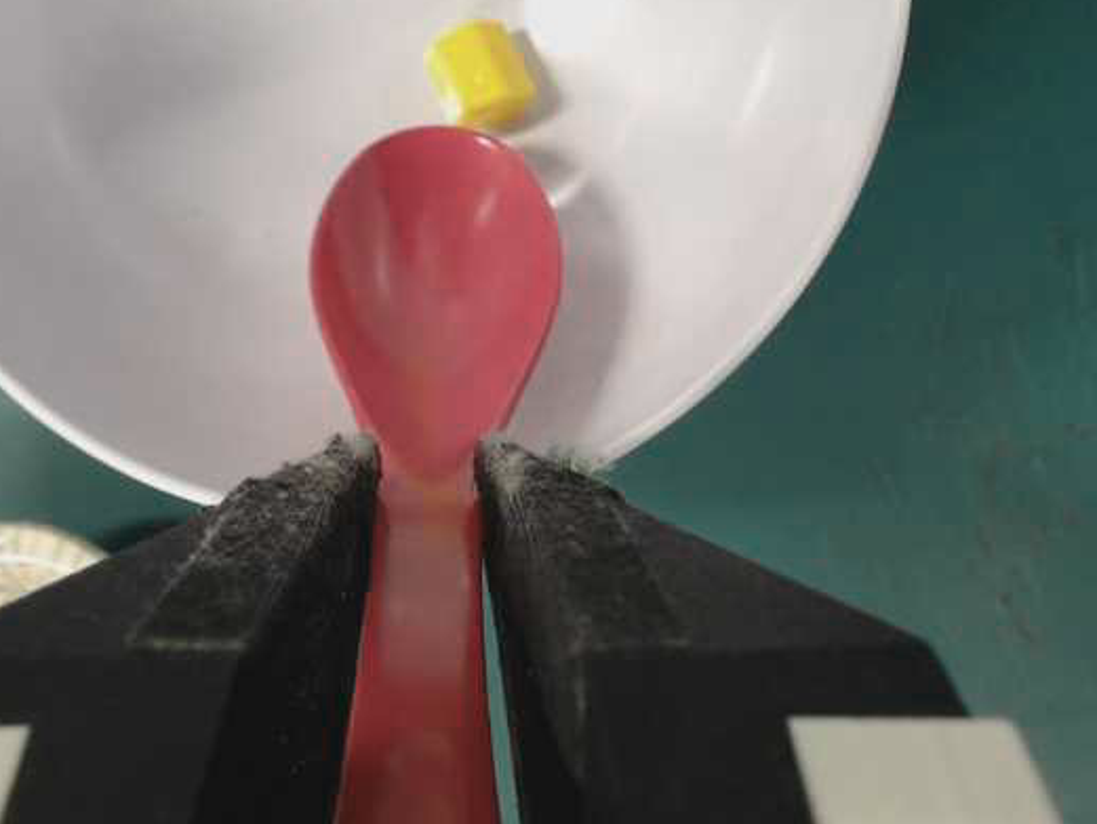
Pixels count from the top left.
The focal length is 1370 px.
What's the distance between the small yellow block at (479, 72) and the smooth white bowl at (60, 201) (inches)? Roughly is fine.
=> Around 3 inches, point to point.
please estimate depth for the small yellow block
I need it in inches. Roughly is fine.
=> Around 9 inches.
